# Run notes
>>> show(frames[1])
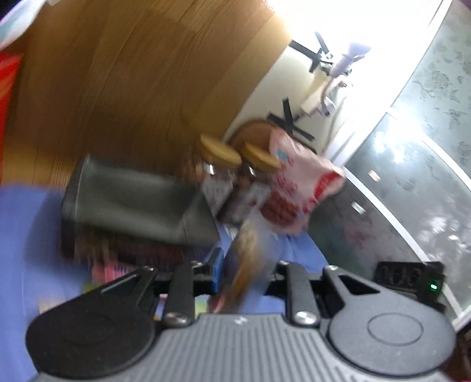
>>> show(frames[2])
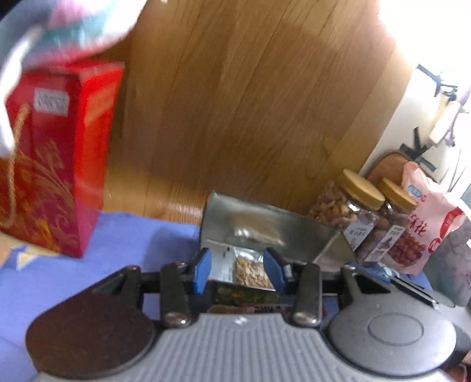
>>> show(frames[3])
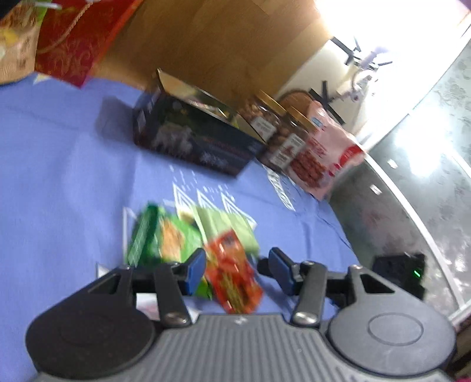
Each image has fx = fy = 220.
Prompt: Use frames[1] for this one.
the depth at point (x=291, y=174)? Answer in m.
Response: 0.484 metres

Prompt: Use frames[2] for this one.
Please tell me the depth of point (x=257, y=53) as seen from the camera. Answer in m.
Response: 0.208 metres

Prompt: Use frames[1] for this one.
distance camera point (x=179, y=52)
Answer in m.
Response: 0.256 metres

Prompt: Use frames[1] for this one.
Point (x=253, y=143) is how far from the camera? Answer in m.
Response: 0.461 metres

